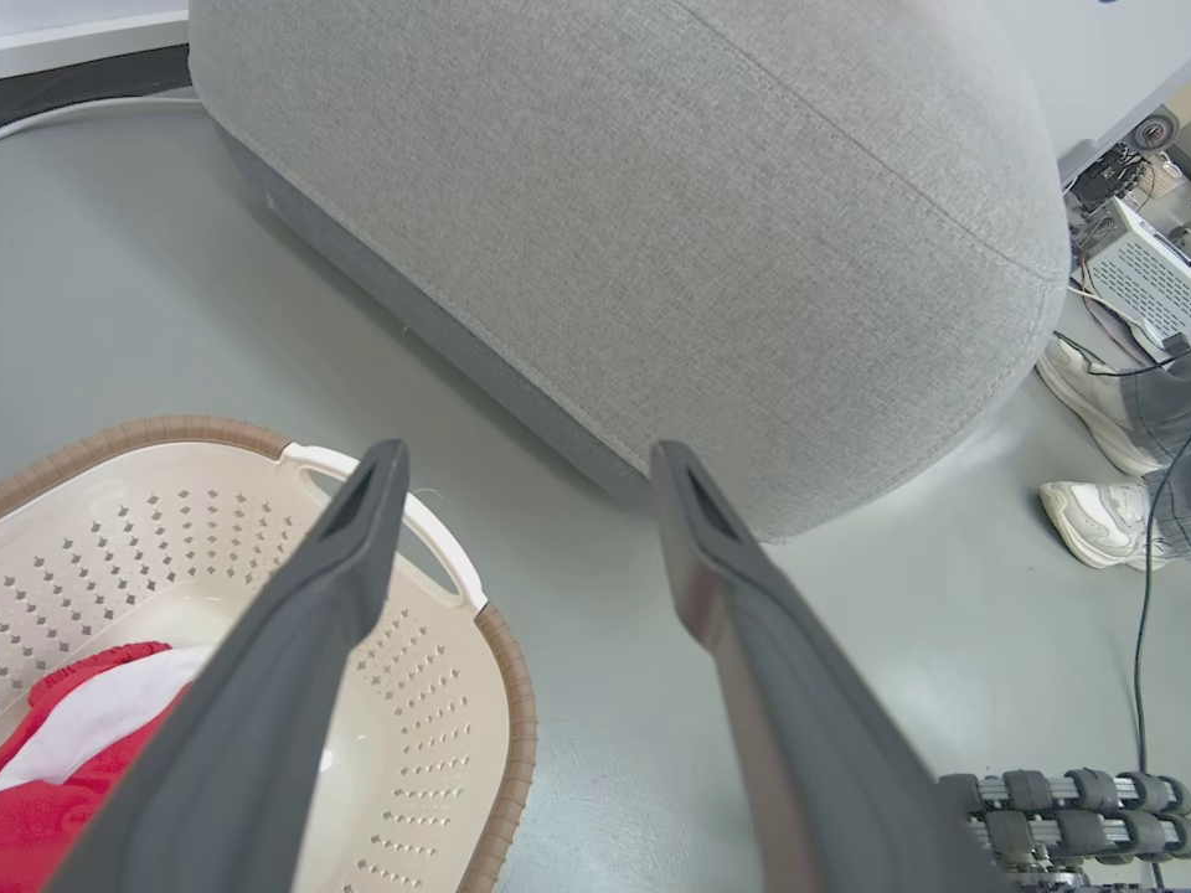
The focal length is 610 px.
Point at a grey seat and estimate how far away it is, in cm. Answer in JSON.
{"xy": [645, 223], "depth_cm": 28.1}
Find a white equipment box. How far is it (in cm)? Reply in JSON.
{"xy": [1154, 280], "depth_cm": 110.5}
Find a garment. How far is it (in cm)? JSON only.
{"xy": [27, 816], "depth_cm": 19.7}
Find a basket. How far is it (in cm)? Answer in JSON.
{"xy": [148, 433], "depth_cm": 22.9}
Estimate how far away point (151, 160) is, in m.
0.458
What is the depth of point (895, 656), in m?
0.495
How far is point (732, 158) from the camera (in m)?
0.256
